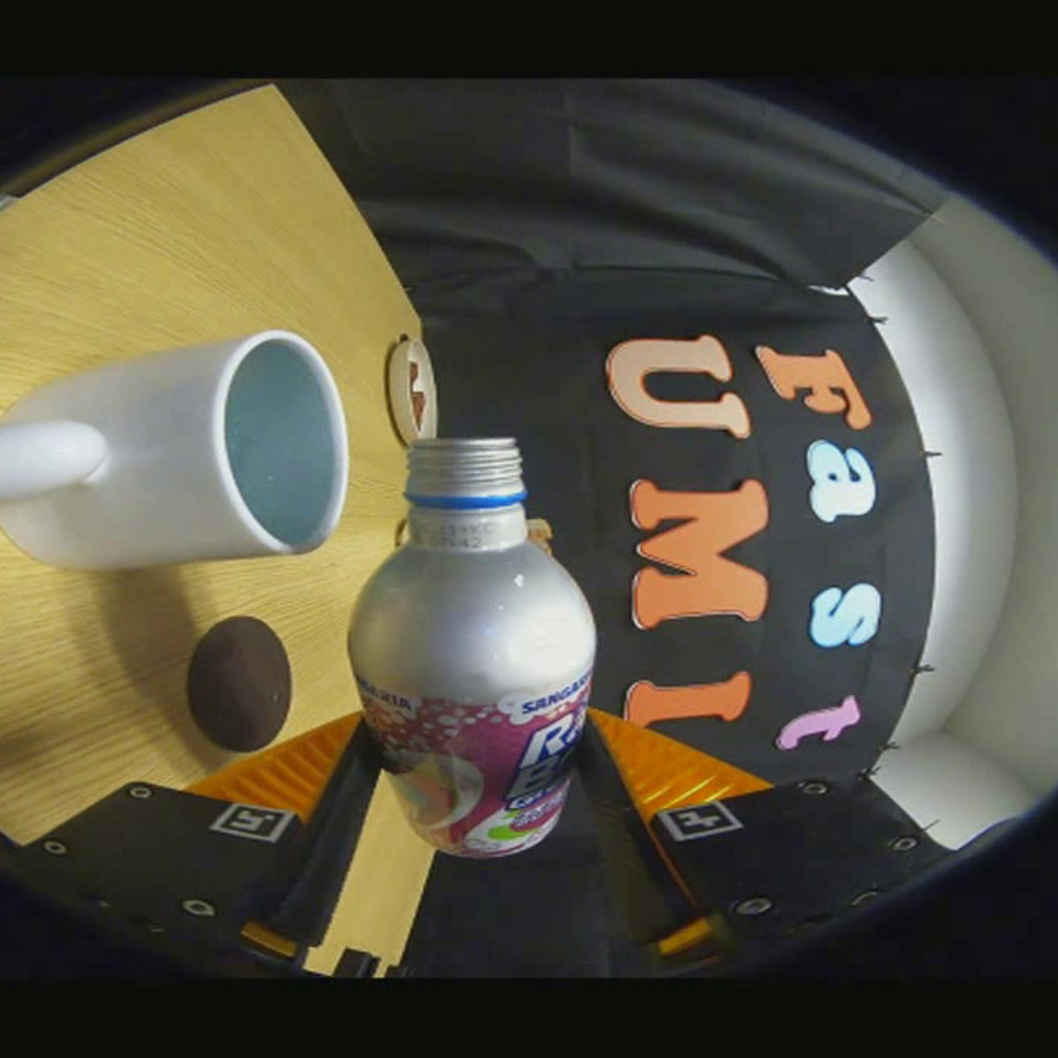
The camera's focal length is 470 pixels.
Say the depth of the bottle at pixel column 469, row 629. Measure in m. 0.102 m
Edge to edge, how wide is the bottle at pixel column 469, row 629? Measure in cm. 6.1 cm
